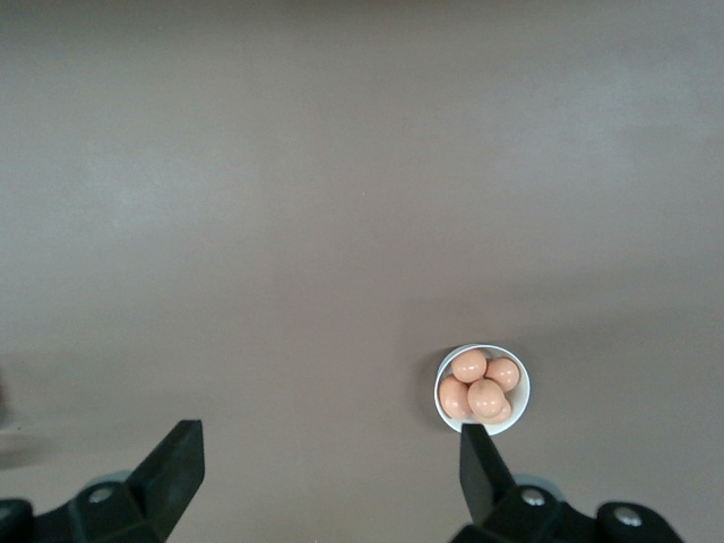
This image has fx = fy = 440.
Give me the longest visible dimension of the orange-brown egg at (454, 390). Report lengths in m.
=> 0.051
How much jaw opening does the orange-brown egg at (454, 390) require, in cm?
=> 3.4
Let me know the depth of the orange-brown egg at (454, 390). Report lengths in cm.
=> 53.3
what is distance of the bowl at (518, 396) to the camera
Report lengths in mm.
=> 536
